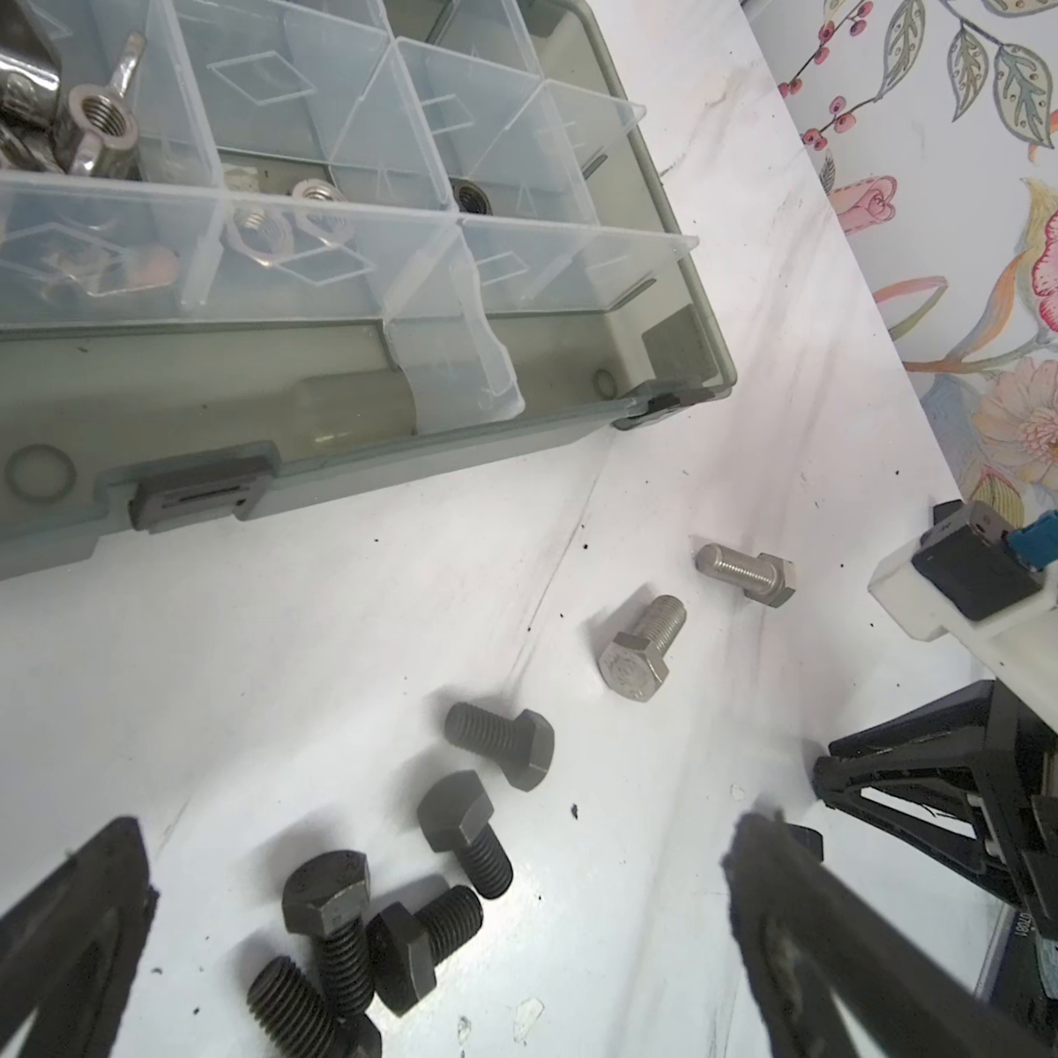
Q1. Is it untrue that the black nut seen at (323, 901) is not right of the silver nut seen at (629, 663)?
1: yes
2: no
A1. 2: no

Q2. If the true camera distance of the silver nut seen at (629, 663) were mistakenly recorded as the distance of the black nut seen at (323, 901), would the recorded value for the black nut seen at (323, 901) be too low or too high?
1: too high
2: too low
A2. 1: too high

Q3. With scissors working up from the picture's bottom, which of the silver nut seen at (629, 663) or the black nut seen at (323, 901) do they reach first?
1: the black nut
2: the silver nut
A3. 1: the black nut

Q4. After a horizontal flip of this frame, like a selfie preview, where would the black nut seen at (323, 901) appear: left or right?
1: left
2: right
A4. 2: right

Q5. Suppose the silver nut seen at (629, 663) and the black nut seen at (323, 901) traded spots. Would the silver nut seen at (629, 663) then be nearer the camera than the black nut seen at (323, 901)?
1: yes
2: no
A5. 1: yes

